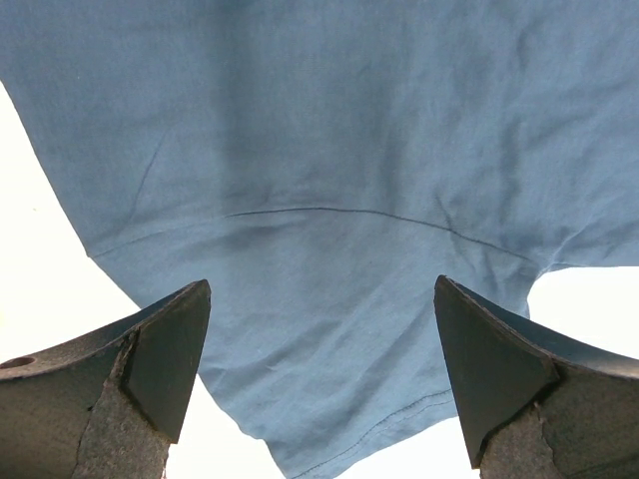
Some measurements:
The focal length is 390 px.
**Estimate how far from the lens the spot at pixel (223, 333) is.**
21.0 centimetres

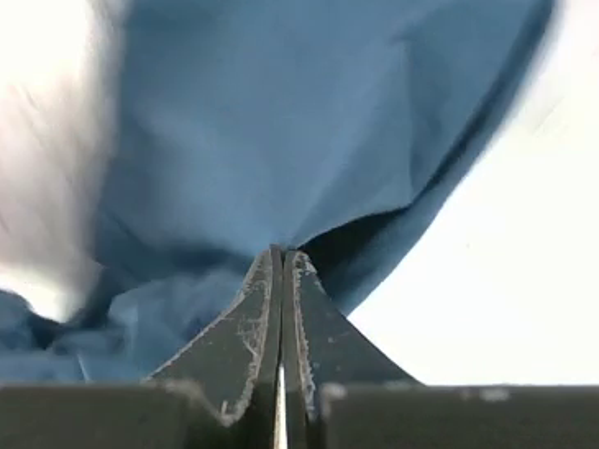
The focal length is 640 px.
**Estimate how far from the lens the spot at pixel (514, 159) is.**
25.5 centimetres

